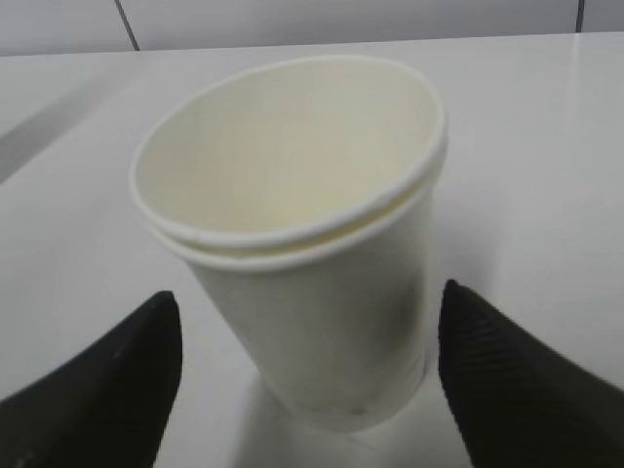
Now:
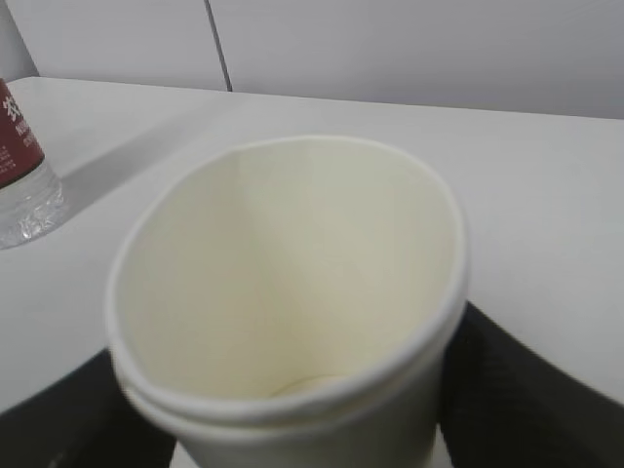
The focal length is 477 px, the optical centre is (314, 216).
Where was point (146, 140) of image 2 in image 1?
[65, 104]
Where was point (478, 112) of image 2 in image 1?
[372, 44]
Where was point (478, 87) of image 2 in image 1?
[370, 22]
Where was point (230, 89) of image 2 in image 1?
[137, 48]
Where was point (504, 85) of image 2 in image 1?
[392, 18]
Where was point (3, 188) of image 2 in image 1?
out of view
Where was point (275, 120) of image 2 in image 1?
[191, 71]
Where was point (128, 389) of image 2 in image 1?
on the gripper
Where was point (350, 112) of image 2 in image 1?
[260, 56]
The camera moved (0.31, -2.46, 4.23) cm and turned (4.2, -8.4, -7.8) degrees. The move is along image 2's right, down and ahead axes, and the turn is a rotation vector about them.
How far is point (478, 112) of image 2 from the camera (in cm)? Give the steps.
Match in image 1: (372, 44)
Lens distortion: small
With the camera's turn undone = (372, 44) rotated by (-4.2, 8.4, 7.8) degrees = (463, 92)
Shift in y = 92 - 112 = -20 px
Pixels from centre = 92 - 216 = -124 px
Depth = (focal length * move down - pixels from centre * move ahead) / shift = (477 * (-2.46) - (-124) * 4.23) / (-20) = (-1173.42 - (-524.52)) / (-20) = -648.9 / (-20) = 32.4 cm
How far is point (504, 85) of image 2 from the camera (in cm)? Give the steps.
Match in image 1: (392, 18)
Lens distortion: small
With the camera's turn undone = (392, 18) rotated by (-4.2, 8.4, 7.8) degrees = (487, 68)
Shift in x = 487 - 504 = -17 px
Pixels from centre = 487 - 314 = 173 px
Depth = (focal length * move right - pixels from centre * move ahead) / shift = (477 * 0.31 - 173 * 4.23) / (-17) = (147.87 - 731.79) / (-17) = -583.92 / (-17) = 34.3 cm
